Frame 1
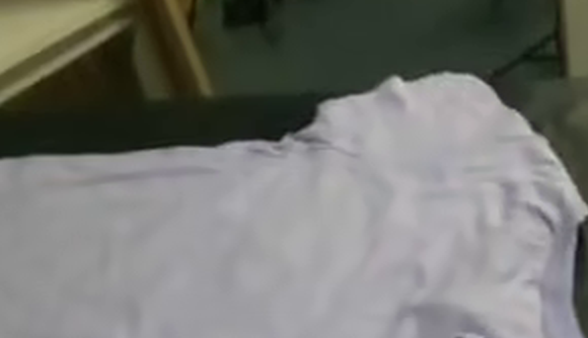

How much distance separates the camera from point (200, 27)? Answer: about 4.025 m
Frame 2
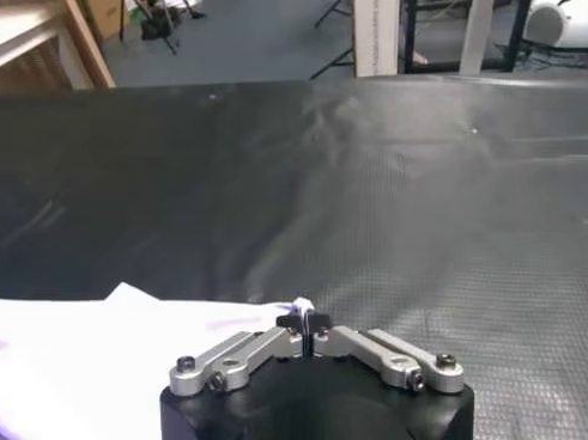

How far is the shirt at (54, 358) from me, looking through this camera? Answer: about 0.245 m
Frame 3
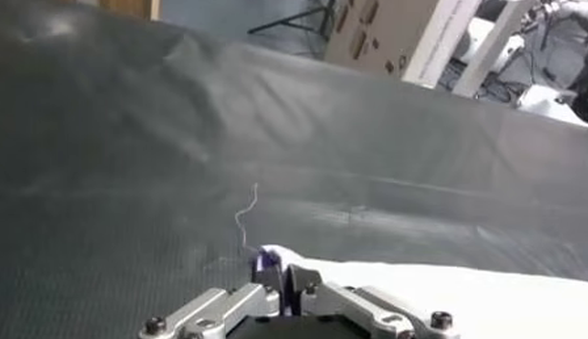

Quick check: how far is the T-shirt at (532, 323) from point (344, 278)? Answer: about 0.118 m
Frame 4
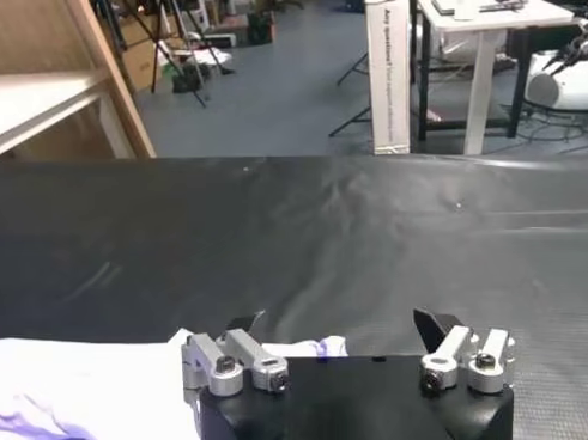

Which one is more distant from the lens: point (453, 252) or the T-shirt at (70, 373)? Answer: point (453, 252)
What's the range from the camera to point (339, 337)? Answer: about 0.303 m
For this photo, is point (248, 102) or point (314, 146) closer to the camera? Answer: point (314, 146)
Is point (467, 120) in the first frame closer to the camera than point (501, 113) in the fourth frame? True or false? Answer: true
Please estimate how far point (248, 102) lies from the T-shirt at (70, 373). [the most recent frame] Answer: about 3.067 m
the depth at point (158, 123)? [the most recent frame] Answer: about 3.088 m
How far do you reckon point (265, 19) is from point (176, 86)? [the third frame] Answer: about 2.273 m
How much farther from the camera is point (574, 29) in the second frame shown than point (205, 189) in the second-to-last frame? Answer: 1.826 m
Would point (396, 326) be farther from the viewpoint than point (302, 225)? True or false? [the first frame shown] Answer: false
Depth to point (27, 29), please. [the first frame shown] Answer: about 1.208 m
